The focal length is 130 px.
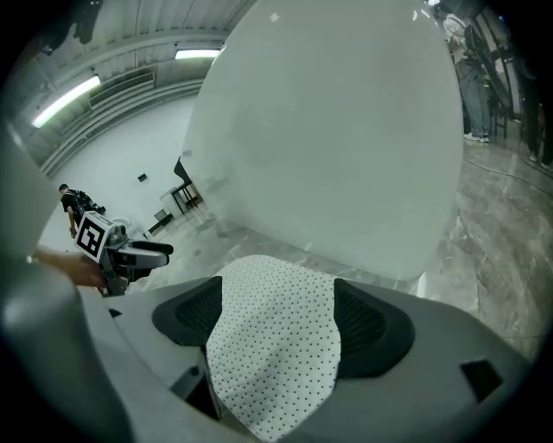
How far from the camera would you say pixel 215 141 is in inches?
14.38

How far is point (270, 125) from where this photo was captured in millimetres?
213

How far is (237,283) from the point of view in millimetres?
390

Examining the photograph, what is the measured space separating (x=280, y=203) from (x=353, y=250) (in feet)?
0.707

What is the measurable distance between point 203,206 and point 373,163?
198.0 cm

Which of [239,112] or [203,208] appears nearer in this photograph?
[239,112]

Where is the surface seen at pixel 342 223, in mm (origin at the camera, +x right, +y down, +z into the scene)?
(131, 13, 247)

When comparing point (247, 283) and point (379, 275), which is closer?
point (379, 275)

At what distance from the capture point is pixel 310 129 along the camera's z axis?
17.3cm

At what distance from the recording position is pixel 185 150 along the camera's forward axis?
64.8 cm

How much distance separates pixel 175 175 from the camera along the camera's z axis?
2.299 meters

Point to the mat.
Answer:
[277,347]

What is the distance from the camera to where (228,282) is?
0.404m

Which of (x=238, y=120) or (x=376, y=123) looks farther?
(x=238, y=120)

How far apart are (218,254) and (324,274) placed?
48.1 cm

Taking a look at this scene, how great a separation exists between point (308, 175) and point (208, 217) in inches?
45.44

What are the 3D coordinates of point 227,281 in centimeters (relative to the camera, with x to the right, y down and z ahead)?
(-17.2, 22.2, 40.8)

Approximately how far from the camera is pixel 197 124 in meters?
0.376
